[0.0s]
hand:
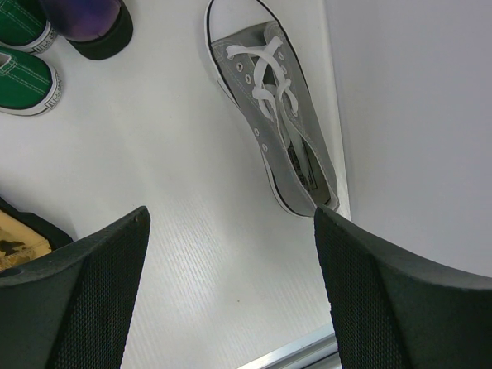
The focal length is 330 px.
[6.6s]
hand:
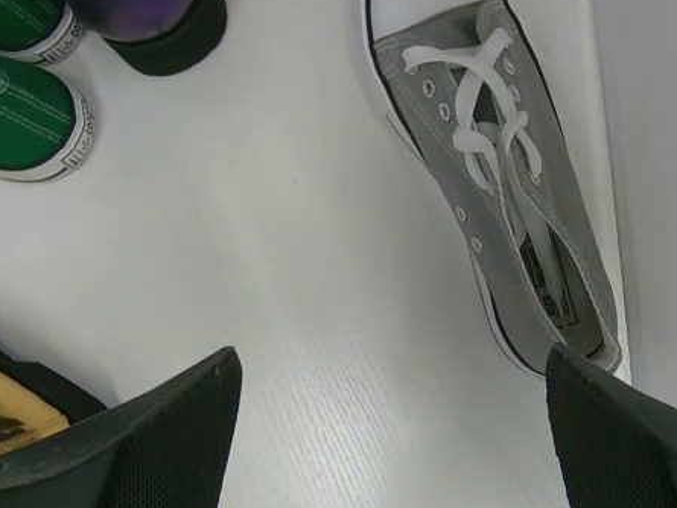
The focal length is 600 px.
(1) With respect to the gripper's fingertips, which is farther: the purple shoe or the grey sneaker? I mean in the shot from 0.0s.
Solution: the purple shoe
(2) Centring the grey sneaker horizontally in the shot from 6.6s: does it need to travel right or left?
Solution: left
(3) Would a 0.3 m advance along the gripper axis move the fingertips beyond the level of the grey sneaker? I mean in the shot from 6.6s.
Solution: yes
